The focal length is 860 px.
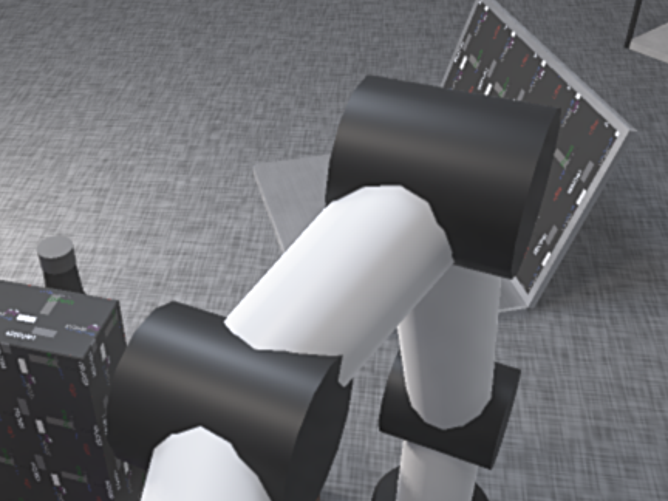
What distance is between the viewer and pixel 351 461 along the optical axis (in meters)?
0.807

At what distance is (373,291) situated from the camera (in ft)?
1.185

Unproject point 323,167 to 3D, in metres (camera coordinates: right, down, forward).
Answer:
(-0.015, -0.113, 1.184)

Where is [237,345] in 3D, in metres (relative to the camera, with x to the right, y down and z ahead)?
(-0.040, 0.039, 0.352)

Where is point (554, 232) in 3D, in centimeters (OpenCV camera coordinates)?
(22.9, -1.8, 94.1)

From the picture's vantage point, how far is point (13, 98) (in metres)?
1.360

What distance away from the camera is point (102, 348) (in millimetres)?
521

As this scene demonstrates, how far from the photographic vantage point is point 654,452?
2.733 ft

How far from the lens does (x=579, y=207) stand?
0.910 meters

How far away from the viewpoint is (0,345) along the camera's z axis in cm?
50.3

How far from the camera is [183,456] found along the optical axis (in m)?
0.331

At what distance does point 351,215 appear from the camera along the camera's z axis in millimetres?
369
